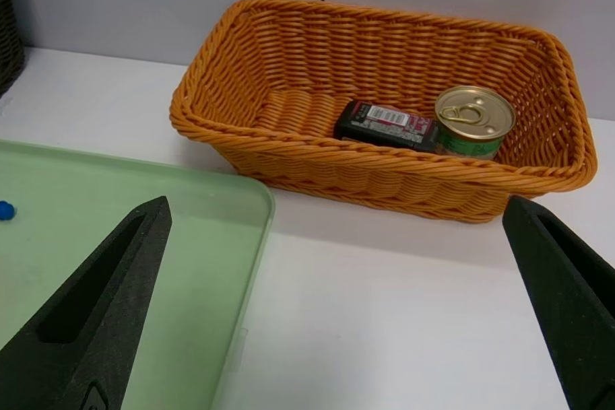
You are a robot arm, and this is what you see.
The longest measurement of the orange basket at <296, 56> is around 29.3 cm.
